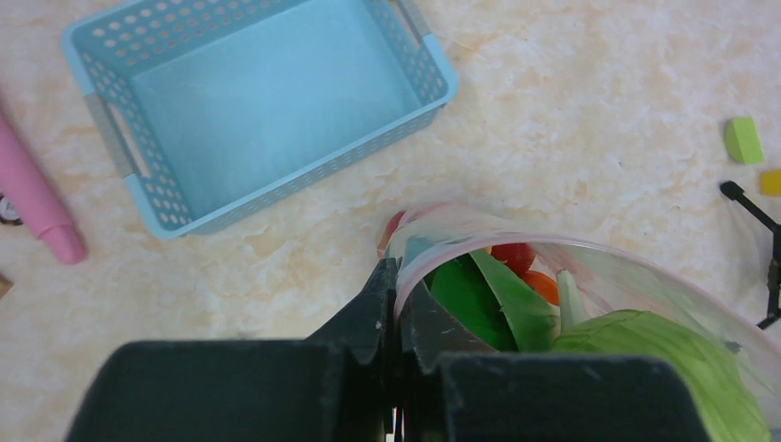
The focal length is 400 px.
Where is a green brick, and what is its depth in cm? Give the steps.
Pixel: (741, 138)
Edge pixels: (736, 118), (748, 164)
Span in the image = √((748 − 736)² + (164 − 118)²) = 48 px
Actual span ≈ 5.4 cm
Distance from the camera = focal length × actual span / span in the image = 400 × 5.4 / 48 = 45.0 cm
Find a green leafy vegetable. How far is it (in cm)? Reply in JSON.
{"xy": [530, 335], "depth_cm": 15.2}
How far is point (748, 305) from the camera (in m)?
0.443
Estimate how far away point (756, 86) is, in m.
0.478
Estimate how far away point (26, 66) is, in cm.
41.8
